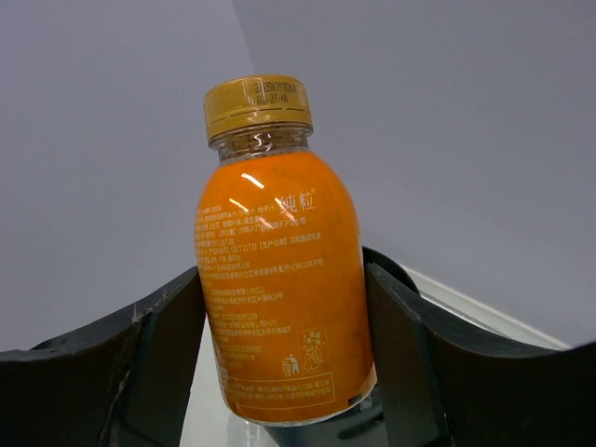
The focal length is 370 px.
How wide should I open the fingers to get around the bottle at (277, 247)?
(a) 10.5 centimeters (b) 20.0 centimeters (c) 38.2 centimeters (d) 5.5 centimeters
d
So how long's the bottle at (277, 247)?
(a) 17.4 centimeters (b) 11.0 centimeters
b
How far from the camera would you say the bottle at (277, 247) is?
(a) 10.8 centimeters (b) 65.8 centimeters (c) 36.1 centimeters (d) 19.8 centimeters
a
